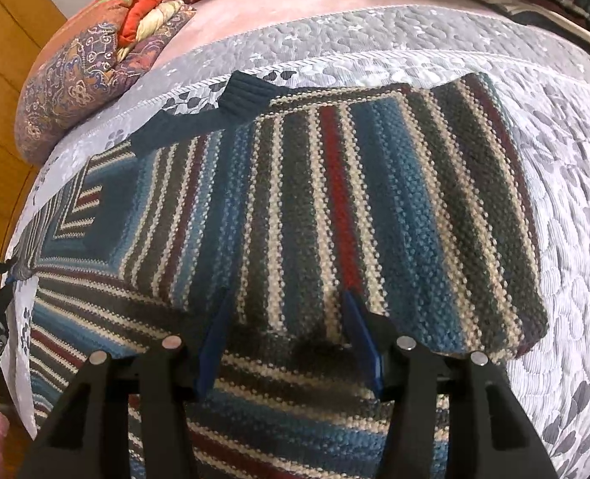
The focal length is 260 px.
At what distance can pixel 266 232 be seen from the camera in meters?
0.15

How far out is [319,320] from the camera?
12.6 cm

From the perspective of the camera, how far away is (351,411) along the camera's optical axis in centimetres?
11.0

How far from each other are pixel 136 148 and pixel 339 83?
0.23 m

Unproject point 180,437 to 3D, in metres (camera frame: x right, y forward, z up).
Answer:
(-0.025, 0.042, -0.045)

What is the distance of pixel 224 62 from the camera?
0.959 ft

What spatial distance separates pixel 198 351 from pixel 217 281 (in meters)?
0.08

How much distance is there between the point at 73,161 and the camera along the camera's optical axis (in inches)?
14.00

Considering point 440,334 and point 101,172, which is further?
point 101,172

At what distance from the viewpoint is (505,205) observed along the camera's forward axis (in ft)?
0.32

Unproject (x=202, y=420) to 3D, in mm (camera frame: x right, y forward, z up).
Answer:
(-57, 127, -115)

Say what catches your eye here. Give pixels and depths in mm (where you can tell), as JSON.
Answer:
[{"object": "pillow", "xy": [76, 93]}, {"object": "striped knit sweater", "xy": [330, 190], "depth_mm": 146}, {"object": "white quilted bedspread", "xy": [574, 215]}]

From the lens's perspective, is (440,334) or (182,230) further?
(182,230)

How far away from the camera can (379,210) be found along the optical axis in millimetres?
133

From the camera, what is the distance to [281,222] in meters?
0.15

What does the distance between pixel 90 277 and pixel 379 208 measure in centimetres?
26.6

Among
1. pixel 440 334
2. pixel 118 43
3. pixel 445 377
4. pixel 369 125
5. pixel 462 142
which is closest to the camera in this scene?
pixel 445 377
